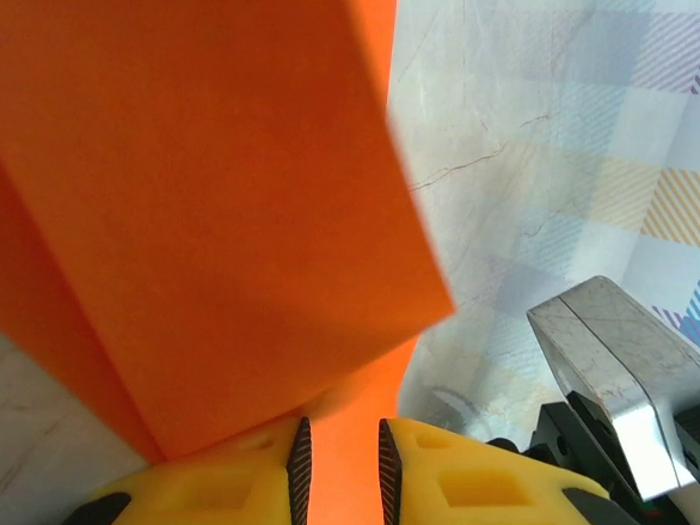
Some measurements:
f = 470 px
(1) Of the two, the point at (380, 30) and the point at (487, 433), which is closest to the camera?
Solution: point at (380, 30)
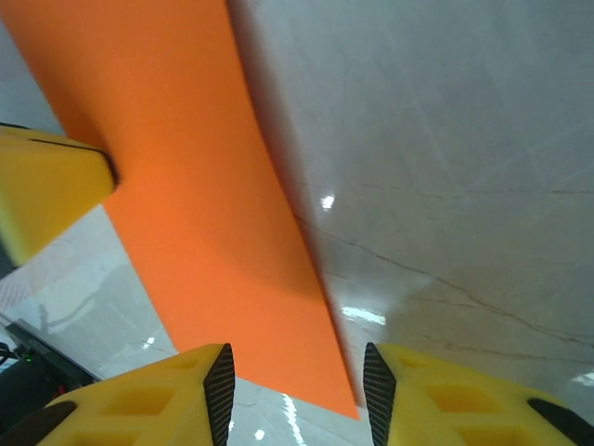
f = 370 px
(2) Of the two, the point at (138, 231) and the point at (548, 373), which is closest to the camera?
Solution: point at (548, 373)
